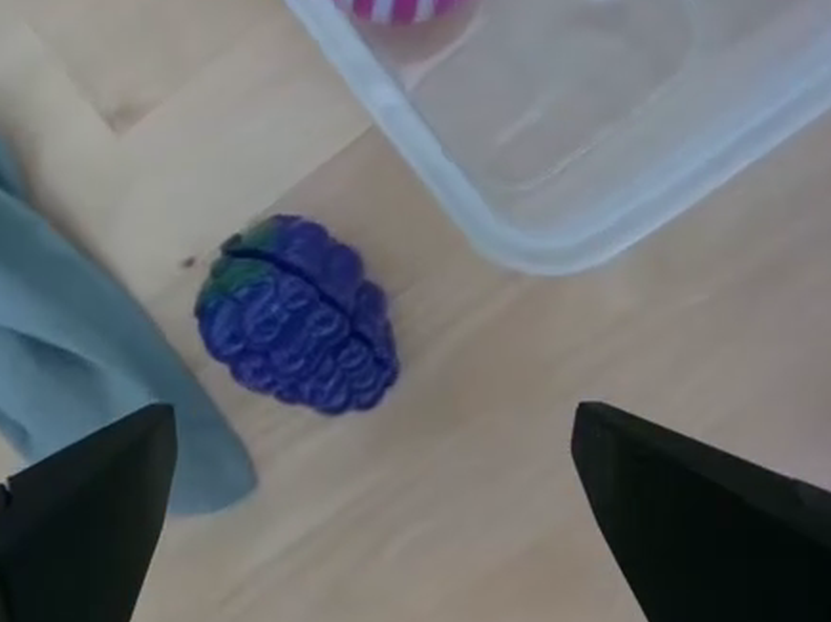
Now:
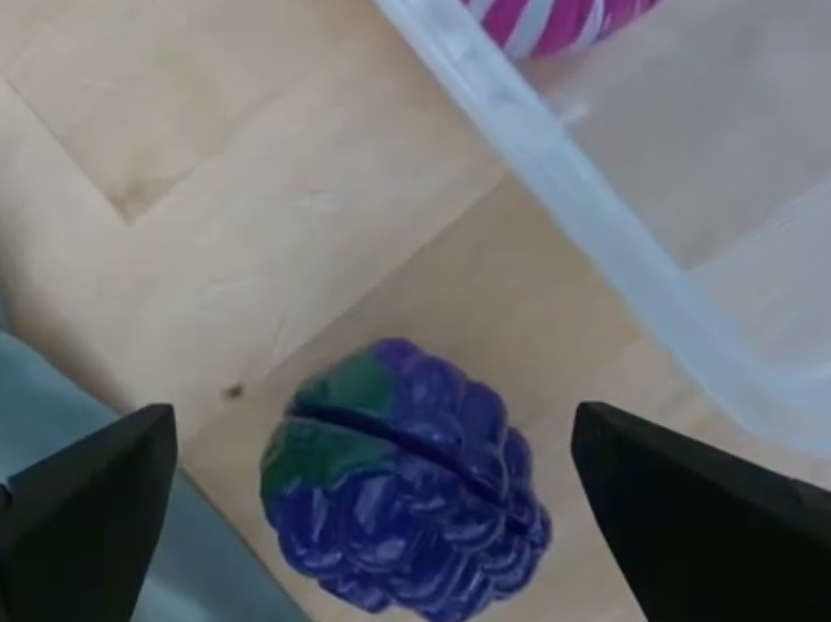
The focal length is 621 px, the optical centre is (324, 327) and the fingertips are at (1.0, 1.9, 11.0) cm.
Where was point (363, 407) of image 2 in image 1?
[259, 246]
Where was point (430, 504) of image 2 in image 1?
[297, 305]
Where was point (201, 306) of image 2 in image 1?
[166, 198]
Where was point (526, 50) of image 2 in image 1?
[386, 21]
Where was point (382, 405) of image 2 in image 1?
[271, 245]
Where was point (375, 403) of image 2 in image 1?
[267, 244]
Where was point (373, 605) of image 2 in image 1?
[258, 373]
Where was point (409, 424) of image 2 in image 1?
[286, 256]
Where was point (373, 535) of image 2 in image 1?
[260, 325]
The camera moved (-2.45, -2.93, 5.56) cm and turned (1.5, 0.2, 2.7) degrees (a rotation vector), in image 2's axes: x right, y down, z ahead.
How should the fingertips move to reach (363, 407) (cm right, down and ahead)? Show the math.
In image 1: (259, 246)
Lens distortion: small
Corrected for the turn = (259, 246) rotated by (-1.5, -0.2, -2.7) degrees = (254, 266)
Shift in y = 266 - 407 = -141 px
Pixels from centre = 266 - 327 = -61 px
Depth = (focal length * move down - pixels from centre * move ahead) / shift = (621 * (-2.93) - (-61) * 5.56) / (-141) = (-1819.53 - (-339.16)) / (-141) = -1480.37 / (-141) = 10.5 cm
Right of the camera = (x - centre x) * depth / focal length = (363 - 324) * 10.5 / 621 = 0.7 cm
Down from the camera = (y - centre y) * depth / focal length = (407 - 327) * 10.5 / 621 = 1.4 cm
Offset = (right, down, depth) - fingertips = (0.7, 1.4, 10.5) - (1.0, 1.9, 11.0) = (-0.3, -0.5, -0.5) cm
Is that point where the fingertips would close? yes
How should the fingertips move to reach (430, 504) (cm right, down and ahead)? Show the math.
In image 1: (297, 305)
Lens distortion: small
Corrected for the turn = (297, 305) rotated by (-1.5, -0.2, -2.7) degrees = (294, 323)
Shift in y = 323 - 504 = -181 px
Pixels from centre = 323 - 327 = -4 px
Depth = (focal length * move down - pixels from centre * move ahead) / shift = (621 * (-2.93) - (-4) * 5.56) / (-181) = (-1819.53 - (-22.24)) / (-181) = -1797.29 / (-181) = 9.9 cm
Right of the camera = (x - centre x) * depth / focal length = (430 - 324) * 9.9 / 621 = 1.7 cm
Down from the camera = (y - centre y) * depth / focal length = (504 - 327) * 9.9 / 621 = 2.8 cm
Offset = (right, down, depth) - fingertips = (1.7, 2.8, 9.9) - (1.0, 1.9, 11.0) = (0.7, 0.9, -1.1) cm
Is that point where the fingertips would close? yes
